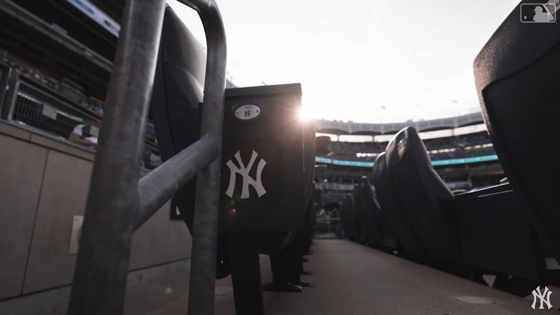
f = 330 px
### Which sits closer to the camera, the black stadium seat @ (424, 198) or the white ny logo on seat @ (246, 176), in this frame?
white ny logo on seat

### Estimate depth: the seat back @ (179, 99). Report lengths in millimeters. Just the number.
828

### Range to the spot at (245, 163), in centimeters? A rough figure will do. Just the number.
81

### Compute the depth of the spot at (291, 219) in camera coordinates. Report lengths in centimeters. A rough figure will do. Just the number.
77

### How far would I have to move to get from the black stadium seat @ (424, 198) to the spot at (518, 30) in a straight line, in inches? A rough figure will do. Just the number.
52

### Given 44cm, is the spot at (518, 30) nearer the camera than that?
No

